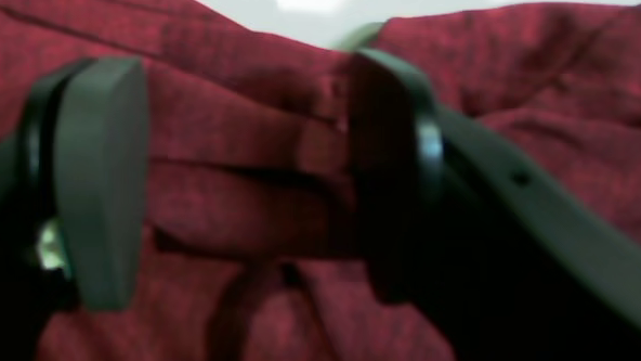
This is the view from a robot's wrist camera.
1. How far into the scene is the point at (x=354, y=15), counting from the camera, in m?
0.162
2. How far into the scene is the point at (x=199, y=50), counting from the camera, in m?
0.148
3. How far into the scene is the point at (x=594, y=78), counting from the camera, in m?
0.150
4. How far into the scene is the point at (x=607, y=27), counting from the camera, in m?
0.153
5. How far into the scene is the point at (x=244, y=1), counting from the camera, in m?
0.161
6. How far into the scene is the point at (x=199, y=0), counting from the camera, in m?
0.158
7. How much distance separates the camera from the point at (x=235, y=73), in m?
0.147
